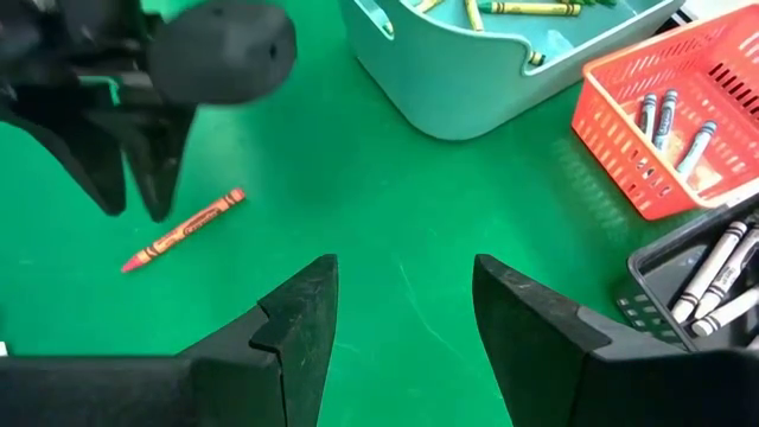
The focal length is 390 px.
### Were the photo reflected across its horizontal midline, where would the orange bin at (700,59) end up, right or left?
Right

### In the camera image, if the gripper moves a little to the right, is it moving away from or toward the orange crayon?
Away from

